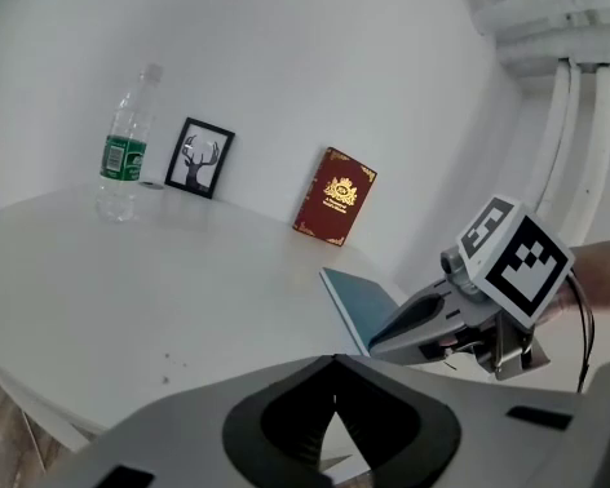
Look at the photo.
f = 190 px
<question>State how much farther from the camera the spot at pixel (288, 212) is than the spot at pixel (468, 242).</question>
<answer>49.1 cm.</answer>
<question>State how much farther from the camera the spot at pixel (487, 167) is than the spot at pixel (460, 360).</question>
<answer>42.5 cm.</answer>
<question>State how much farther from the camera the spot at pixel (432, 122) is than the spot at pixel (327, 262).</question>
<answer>12.7 cm.</answer>
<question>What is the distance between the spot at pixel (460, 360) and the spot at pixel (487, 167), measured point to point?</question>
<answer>93.6 cm.</answer>
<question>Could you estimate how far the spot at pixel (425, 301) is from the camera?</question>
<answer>17.9 cm.</answer>
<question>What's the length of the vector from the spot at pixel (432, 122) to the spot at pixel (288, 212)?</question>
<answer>63.2 cm.</answer>
